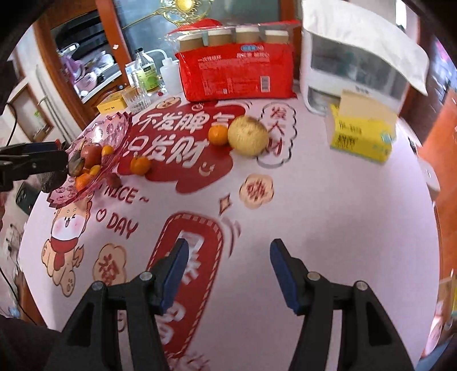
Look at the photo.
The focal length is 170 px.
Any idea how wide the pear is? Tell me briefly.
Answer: The physical width of the pear comes out to 68 millimetres.
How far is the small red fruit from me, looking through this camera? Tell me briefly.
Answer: The small red fruit appears at a camera distance of 282 millimetres.
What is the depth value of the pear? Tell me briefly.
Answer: The range from the camera to the pear is 249 millimetres.
